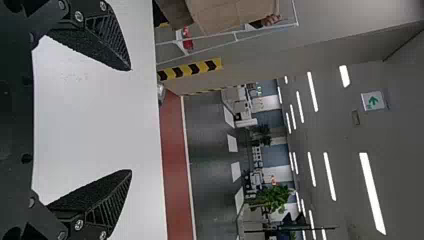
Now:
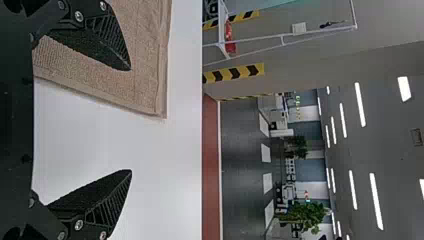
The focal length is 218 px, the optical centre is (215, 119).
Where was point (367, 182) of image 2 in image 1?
[322, 161]
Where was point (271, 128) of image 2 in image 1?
[236, 119]
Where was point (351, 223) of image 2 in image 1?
[312, 199]
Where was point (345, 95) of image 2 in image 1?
[300, 84]
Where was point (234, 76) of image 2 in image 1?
[194, 71]
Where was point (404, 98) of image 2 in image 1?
[345, 84]
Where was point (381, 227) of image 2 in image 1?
[335, 199]
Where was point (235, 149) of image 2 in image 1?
[202, 142]
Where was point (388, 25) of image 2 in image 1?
[323, 22]
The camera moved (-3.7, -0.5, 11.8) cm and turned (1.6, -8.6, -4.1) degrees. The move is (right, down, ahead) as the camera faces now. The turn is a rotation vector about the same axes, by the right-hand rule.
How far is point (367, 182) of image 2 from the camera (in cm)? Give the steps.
Same point in image 1: (322, 161)
Lens distortion: small
With the camera's turn undone = (322, 161) rotated by (-1.6, 8.6, 4.1) degrees = (363, 181)
Disparity in x = 363 - 367 = -4 px, too small to triangulate
Estimated depth ≈ 561.5 cm
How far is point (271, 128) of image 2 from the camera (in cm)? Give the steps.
Same point in image 1: (236, 119)
Lens distortion: small
With the camera's turn undone = (236, 119) rotated by (-1.6, 8.6, 4.1) degrees = (269, 128)
Disparity in x = 269 - 271 = -2 px, too small to triangulate
Estimated depth ≈ 900.3 cm
